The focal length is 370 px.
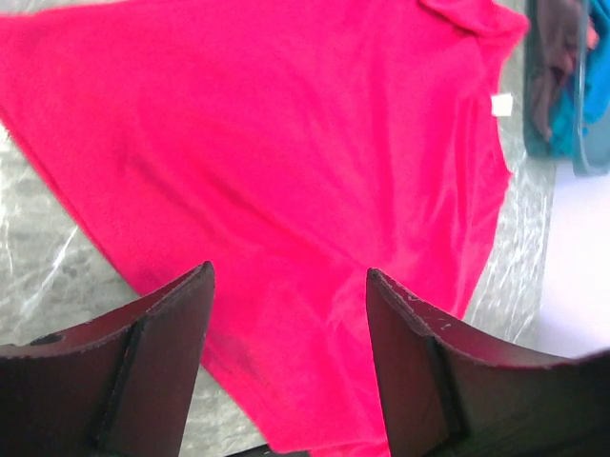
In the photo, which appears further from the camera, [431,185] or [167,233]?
[431,185]

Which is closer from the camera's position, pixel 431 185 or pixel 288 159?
pixel 288 159

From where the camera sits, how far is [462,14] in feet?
1.38

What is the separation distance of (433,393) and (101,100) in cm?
22.9

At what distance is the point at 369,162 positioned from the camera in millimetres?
362

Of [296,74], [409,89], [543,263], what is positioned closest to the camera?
[296,74]

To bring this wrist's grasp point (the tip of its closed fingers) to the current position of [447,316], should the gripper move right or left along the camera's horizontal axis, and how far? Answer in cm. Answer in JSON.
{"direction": "right", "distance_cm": 4.3}

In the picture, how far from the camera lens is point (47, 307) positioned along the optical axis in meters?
0.21

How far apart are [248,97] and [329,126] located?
0.269 feet

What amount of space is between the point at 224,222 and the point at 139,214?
59 millimetres

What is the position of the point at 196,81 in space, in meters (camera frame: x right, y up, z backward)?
(-0.072, 0.101, -0.249)

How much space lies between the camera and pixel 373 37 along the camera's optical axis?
34.9 cm

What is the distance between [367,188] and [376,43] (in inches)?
5.43

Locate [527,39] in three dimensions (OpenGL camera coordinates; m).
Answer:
(0.347, 0.297, -0.571)

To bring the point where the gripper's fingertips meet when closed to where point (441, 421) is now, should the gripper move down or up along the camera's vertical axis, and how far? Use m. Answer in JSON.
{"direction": "down", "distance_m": 0.017}

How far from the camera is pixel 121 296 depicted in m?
0.23

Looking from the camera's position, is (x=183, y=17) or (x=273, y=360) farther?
(x=273, y=360)

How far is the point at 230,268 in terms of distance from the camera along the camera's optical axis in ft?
0.91

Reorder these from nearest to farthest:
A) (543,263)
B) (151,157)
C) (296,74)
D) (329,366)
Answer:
(151,157) < (296,74) < (329,366) < (543,263)

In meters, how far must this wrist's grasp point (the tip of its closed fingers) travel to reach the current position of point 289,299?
0.17

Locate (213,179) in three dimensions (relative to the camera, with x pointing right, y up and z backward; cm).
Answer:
(-6.3, 3.6, -26.2)

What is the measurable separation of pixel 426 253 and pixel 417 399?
0.37 m

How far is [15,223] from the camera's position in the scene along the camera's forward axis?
0.20 m

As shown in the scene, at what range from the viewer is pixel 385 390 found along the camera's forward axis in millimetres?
114

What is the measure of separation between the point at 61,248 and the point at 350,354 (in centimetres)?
26.2

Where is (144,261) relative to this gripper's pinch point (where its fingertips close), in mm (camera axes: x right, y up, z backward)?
(-97, -2, -90)

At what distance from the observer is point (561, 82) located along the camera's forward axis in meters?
0.54
